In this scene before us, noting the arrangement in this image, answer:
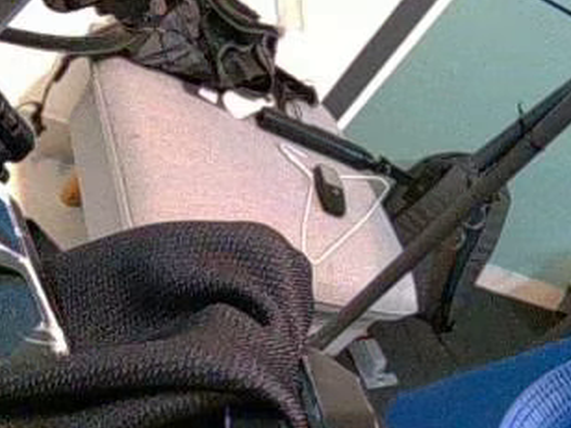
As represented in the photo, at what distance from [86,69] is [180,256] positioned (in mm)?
1034

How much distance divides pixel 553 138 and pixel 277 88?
1.731 feet

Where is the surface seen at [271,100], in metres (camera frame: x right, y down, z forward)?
(-0.021, -0.172, 1.151)

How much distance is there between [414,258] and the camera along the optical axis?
2.596ft

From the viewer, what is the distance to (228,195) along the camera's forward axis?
1016 mm

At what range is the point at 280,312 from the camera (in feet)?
0.328

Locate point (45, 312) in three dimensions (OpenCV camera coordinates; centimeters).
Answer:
(-3.7, 1.5, 11.1)

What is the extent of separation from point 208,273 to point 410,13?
3.944 feet

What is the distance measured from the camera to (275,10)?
117.7 cm

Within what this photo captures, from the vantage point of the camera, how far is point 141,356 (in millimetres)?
83

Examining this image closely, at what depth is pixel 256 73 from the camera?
1117mm

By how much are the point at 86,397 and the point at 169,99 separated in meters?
1.005

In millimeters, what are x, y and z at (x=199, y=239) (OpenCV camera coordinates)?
(-12, 4, 105)

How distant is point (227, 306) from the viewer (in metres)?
0.098

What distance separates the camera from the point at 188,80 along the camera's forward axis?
3.593 feet

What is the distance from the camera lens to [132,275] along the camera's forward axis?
10.8 centimetres
